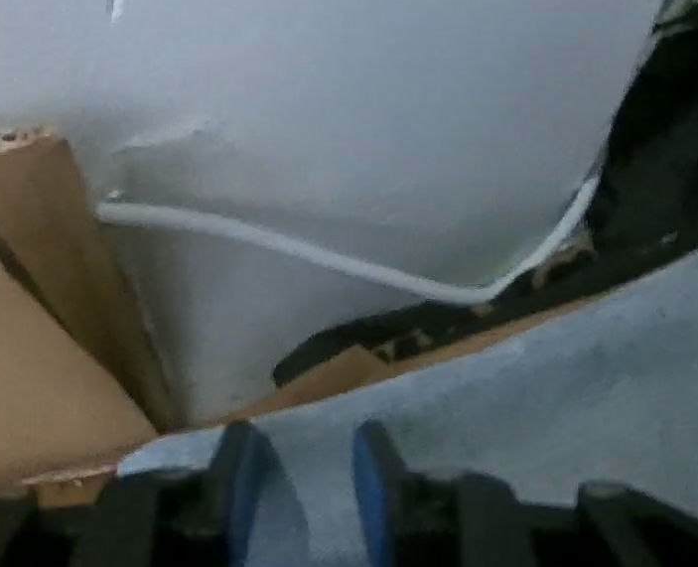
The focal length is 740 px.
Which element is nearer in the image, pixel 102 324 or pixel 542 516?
pixel 542 516

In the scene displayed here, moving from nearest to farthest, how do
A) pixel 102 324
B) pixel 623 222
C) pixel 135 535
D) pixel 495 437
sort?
pixel 135 535
pixel 495 437
pixel 102 324
pixel 623 222

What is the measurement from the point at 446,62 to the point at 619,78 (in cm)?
8.6

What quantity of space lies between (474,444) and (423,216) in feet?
0.422

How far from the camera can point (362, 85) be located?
0.210 meters

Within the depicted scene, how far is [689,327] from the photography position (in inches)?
7.24

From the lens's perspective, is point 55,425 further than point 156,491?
Yes

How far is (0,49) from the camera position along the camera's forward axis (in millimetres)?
153

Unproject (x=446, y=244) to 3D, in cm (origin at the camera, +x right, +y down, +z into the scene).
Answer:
(4.1, -1.6, 30.1)

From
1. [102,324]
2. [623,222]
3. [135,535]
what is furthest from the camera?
[623,222]

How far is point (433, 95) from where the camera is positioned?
22.5 centimetres

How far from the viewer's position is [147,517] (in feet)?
0.273

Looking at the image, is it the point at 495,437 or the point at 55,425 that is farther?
the point at 55,425

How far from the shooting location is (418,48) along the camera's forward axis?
0.679 ft

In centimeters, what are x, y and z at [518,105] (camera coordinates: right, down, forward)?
(6.1, -6.2, 24.7)

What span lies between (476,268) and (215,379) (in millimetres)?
126

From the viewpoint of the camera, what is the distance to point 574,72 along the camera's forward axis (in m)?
0.244

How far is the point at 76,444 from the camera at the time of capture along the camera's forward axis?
25.1 centimetres

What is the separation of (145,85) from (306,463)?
10.5 cm

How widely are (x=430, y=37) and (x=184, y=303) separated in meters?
0.126

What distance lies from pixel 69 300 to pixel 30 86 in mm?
57

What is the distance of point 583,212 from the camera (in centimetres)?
31.4

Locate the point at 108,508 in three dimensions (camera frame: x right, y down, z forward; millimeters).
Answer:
(-30, 29, 85)
